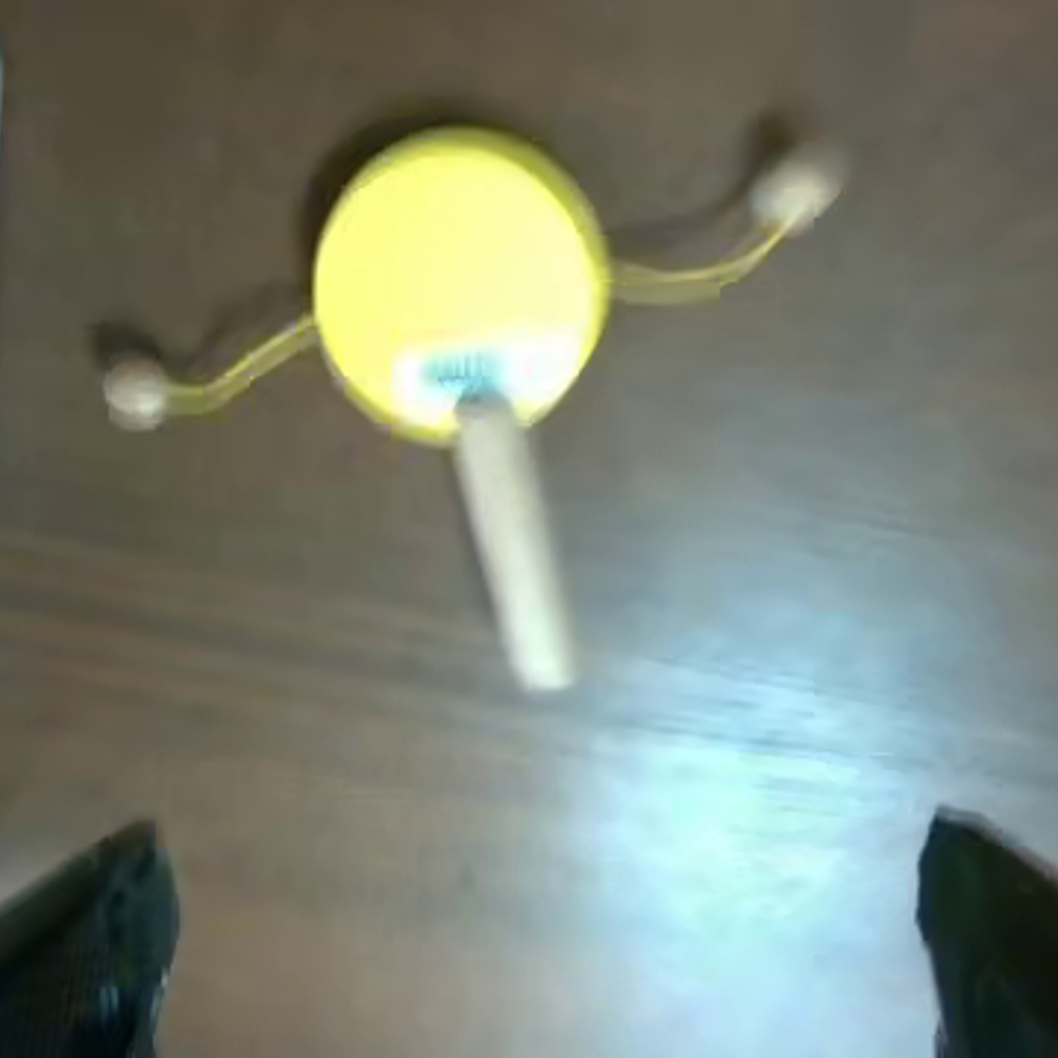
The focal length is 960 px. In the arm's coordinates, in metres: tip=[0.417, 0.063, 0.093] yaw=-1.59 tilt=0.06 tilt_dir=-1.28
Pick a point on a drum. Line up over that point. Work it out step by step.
Drum: pixel (465, 280)
Spot straight below the gripper: (496, 529)
Offset right in the picture: about -0.005 m
Offset up in the picture: about 0.044 m
Picture right, in the arm's axes = (cos(yaw), sin(yaw)) = (cos(-1.59), sin(-1.59)) = (-0.019, -1.000)
Picture up, in the arm's axes = (-sin(yaw), cos(yaw)) = (1.000, -0.019)
Move = offset right * picture right + offset up * picture up = -0.005 * (-0.019, -1.000) + 0.044 * (1.000, -0.019) = (0.044, 0.004) m
Target = tip + move = (0.417, 0.063) + (0.044, 0.004) = (0.461, 0.067) m
Distance to move = sqrt(0.044^2 + 0.004^2) = 0.044 m
Lined up before moving (within 0.02 m)? 0.044 >= 0.02, so no
